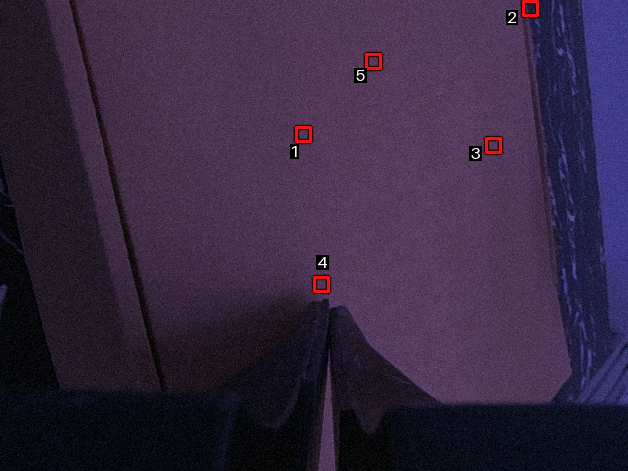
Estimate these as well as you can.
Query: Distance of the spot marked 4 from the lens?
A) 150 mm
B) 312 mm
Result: A) 150 mm
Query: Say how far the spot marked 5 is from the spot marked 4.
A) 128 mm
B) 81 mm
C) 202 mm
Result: B) 81 mm
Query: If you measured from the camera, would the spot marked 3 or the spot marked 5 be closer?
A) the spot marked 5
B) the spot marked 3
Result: A) the spot marked 5
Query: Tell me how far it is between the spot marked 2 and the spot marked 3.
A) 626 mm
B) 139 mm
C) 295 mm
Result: C) 295 mm
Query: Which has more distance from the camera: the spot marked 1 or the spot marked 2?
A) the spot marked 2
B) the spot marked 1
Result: A) the spot marked 2
